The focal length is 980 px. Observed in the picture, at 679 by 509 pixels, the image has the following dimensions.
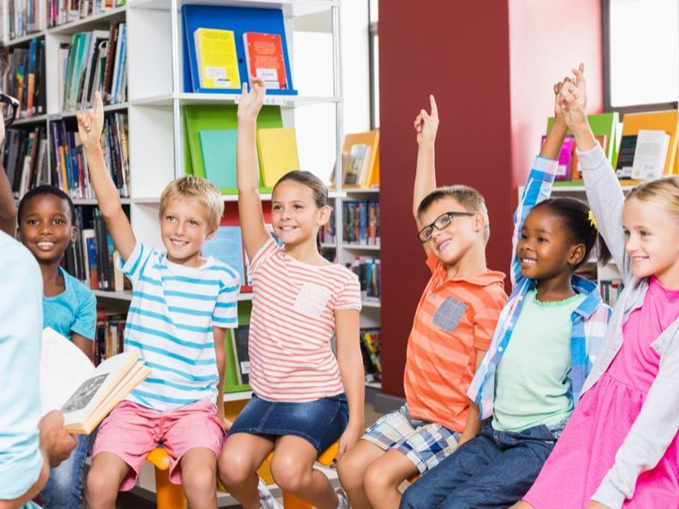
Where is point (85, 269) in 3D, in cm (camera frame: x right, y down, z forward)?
(-98, 6, 378)

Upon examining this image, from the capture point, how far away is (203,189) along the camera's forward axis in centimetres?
290

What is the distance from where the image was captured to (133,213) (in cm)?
333

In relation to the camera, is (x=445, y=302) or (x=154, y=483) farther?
(x=154, y=483)

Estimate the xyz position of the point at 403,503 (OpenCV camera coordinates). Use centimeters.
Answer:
(15, 58, 230)

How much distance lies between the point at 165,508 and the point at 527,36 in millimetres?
3083

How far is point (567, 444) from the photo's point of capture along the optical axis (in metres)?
2.13

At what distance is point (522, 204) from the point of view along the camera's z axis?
8.15 ft

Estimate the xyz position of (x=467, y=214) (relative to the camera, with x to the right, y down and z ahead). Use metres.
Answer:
(0.34, -0.11, 2.63)

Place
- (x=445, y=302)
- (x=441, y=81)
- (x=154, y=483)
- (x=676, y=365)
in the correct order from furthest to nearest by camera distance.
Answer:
(x=441, y=81) > (x=154, y=483) > (x=445, y=302) > (x=676, y=365)

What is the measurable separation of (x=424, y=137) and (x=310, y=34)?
560cm

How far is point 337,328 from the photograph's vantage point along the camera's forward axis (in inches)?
110

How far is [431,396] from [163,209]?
961 mm

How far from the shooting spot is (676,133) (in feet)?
14.6

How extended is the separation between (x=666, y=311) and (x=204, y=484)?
4.11 feet

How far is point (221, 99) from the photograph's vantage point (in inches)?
129

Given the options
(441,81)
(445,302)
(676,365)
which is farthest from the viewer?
(441,81)

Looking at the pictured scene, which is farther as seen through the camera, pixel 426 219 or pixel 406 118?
pixel 406 118

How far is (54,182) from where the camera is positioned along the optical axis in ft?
13.3

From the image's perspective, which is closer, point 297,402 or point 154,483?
point 297,402

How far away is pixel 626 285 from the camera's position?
219cm

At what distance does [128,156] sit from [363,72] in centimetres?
445

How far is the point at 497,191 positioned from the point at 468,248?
7.24 ft
